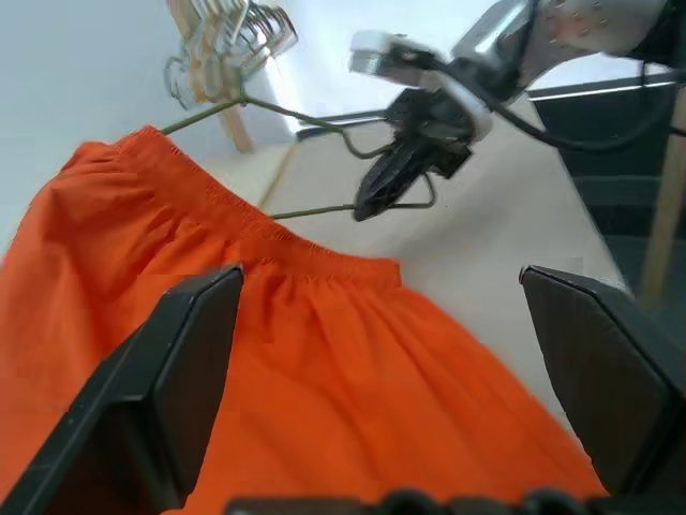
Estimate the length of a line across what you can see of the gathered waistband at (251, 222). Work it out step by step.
Physical size: about 18.4 cm
Opposite edges: (115, 147), (350, 277)
Size in pixels = sqrt((350 - 115)^2 + (277 - 147)^2) = 269 px
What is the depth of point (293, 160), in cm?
72.6
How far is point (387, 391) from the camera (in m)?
0.267
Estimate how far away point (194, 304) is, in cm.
7.6
